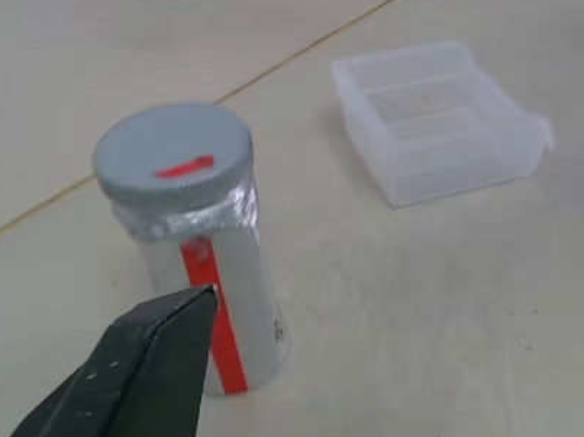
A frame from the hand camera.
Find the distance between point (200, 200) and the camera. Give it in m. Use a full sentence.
From the lens, point (200, 200) is about 0.169 meters away.
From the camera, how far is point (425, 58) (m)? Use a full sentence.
The estimated depth of point (425, 58) from the camera is 0.362 meters.
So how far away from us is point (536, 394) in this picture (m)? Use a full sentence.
Relative to the camera, point (536, 394) sits at a depth of 0.204 meters.
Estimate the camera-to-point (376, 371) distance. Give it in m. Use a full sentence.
Point (376, 371) sits 0.220 meters from the camera.
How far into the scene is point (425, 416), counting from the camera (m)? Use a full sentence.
The distance between the lens and point (425, 416) is 0.203 meters.
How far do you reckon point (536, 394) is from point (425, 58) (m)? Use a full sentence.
The distance of point (536, 394) from point (425, 58) is about 0.230 meters.
